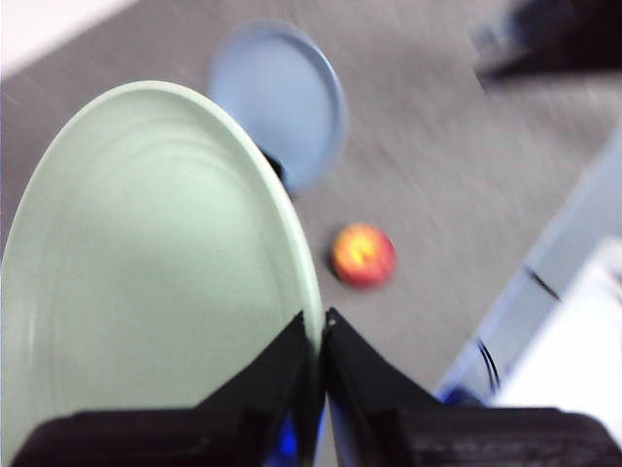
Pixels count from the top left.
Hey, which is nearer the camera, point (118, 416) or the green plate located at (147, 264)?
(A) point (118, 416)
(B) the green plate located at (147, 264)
A

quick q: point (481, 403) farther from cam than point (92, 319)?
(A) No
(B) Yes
B

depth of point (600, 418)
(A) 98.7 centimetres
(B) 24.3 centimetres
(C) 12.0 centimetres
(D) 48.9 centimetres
D

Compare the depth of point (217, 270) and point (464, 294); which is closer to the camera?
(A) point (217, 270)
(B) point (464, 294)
A

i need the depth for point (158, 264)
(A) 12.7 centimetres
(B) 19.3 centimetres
B

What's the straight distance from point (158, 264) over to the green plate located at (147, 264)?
0.8 centimetres

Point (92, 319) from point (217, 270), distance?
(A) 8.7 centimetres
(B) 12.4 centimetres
A

